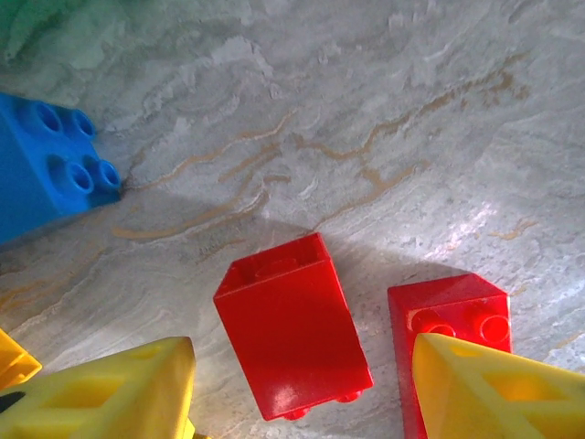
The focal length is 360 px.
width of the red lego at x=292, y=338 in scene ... 3.2 centimeters
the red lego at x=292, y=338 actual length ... 4.8 centimeters
